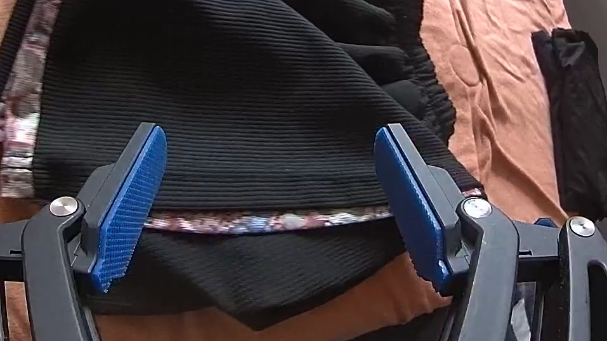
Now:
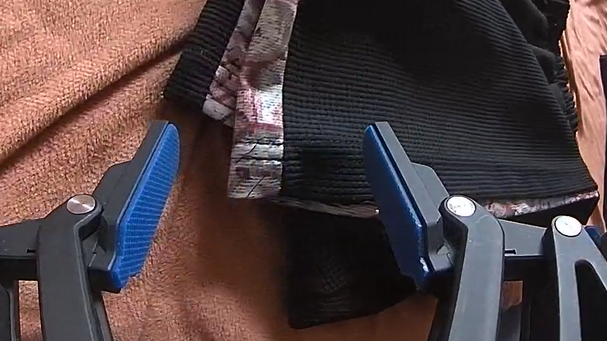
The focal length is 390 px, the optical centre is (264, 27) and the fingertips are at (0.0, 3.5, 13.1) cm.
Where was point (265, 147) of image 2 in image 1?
[18, 159]
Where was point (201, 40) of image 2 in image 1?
out of view
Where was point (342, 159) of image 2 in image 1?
[86, 166]
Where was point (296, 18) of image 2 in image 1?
[47, 60]
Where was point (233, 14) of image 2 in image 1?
[9, 64]
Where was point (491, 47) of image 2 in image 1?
[274, 56]
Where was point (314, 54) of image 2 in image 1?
[70, 86]
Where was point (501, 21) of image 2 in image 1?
[290, 28]
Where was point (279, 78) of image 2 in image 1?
[34, 107]
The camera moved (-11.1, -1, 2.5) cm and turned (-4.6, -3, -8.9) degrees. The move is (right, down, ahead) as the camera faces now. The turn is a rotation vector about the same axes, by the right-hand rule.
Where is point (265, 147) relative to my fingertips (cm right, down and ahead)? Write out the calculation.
Match in image 1: (18, 159)
Lens distortion: too large to triangulate
Depth by eye ≈ 12.9 cm
Right of the camera = (x − centre x) × depth / focal length = (265 − 264) × 12.9 / 390 = 0.0 cm
Down from the camera = (y − centre y) × depth / focal length = (147 − 27) × 12.9 / 390 = 4.0 cm
From the fingertips = (right, down, depth) − fingertips = (0.0, 4.0, 12.9) − (0.0, 3.5, 13.1) = (0.0, 0.5, -0.2) cm
Is that point where the fingertips would close? yes
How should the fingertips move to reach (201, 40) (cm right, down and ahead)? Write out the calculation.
Match in image 1: out of view, so can't triangulate
Depth by eye ≈ 14.7 cm
Right of the camera = (x − centre x) × depth / focal length = (201 − 264) × 14.7 / 390 = -2.4 cm
Down from the camera = (y − centre y) × depth / focal length = (40 − 27) × 14.7 / 390 = 0.5 cm
From the fingertips = (right, down, depth) − fingertips = (-2.4, 0.5, 14.7) − (0.0, 3.5, 13.1) = (-2.4, -3.0, 1.6) cm
Is that point where the fingertips would close? no
